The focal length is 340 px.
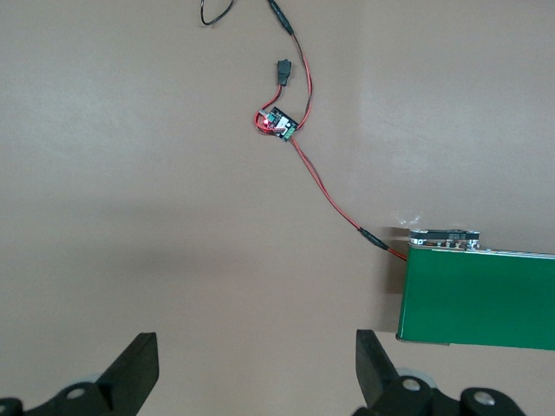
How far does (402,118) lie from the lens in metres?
0.546

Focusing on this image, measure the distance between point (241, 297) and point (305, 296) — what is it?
0.113m

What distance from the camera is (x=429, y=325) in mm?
523

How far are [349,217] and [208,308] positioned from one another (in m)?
0.293

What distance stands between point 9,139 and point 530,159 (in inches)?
34.08

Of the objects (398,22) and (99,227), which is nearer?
(398,22)

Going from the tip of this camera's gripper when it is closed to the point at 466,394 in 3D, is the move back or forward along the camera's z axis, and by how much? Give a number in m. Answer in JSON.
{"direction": "back", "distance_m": 0.065}

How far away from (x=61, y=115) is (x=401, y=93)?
558mm

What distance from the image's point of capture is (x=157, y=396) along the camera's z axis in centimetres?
61.8

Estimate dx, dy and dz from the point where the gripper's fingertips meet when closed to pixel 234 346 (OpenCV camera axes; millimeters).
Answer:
(-72, 180, 440)

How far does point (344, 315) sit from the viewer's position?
23.41 inches

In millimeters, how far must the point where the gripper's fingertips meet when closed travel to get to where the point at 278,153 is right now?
422

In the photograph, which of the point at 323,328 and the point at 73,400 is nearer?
the point at 73,400

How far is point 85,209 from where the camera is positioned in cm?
57.0

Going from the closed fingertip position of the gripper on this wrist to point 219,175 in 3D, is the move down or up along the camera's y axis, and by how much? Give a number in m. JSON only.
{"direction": "up", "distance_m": 0.123}

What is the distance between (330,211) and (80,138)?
0.435m

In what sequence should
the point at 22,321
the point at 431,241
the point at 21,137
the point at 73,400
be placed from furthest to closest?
1. the point at 22,321
2. the point at 21,137
3. the point at 431,241
4. the point at 73,400

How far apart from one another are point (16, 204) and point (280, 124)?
1.537 feet

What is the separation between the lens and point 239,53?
1.750ft

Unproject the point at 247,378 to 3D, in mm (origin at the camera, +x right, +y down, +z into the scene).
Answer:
(-60, 305, 613)

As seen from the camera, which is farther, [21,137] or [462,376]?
[462,376]

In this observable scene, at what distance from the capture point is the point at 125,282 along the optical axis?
0.588m

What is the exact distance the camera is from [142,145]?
1.819ft

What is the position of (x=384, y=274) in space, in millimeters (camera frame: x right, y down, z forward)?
(182, 109, 584)

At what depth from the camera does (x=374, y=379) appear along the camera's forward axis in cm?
12.2

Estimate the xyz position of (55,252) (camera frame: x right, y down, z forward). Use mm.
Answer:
(-392, 71, 580)

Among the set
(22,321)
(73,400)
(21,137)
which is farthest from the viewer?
(22,321)
